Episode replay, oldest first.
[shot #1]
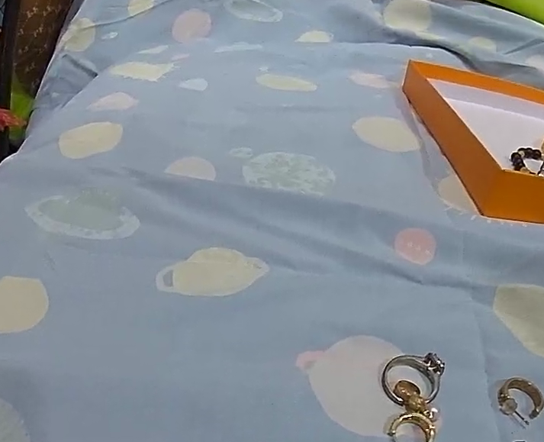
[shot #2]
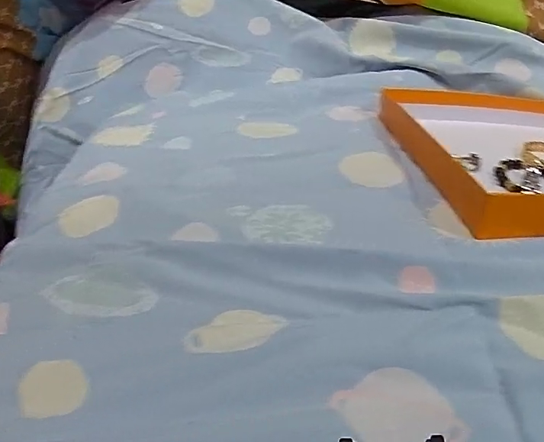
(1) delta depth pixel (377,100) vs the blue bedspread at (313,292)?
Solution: The front-to-back separation from the blue bedspread at (313,292) back to pixel (377,100) is 22.5 cm.
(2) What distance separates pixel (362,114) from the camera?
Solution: The distance between the lens and pixel (362,114) is 42.6 cm.
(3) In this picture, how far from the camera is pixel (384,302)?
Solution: The distance between the camera and pixel (384,302) comes out to 21.4 cm.
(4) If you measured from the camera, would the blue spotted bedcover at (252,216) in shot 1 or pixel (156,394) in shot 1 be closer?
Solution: Between the blue spotted bedcover at (252,216) in shot 1 and pixel (156,394) in shot 1, the lens is nearest to pixel (156,394) in shot 1.
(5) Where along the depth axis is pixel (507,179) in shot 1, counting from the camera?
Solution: From the lens, pixel (507,179) in shot 1 is about 23.0 cm away.
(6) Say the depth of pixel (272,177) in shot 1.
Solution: The z-distance from the camera to pixel (272,177) in shot 1 is 25.9 cm.
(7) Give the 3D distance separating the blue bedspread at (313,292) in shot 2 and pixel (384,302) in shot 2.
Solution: The estimated distance from pixel (384,302) in shot 2 to the blue bedspread at (313,292) in shot 2 is 3.4 cm.
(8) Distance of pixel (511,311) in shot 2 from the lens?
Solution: The distance between the lens and pixel (511,311) in shot 2 is 20.1 cm.
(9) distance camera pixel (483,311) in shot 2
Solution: The depth at pixel (483,311) in shot 2 is 20.4 cm.
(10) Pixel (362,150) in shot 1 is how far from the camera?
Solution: From the lens, pixel (362,150) in shot 1 is about 29.3 cm away.
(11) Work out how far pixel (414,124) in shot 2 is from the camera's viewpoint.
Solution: Seen from the camera, pixel (414,124) in shot 2 lies at a depth of 34.2 cm.
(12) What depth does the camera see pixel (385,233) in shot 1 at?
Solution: Pixel (385,233) in shot 1 is at a depth of 22.1 cm.
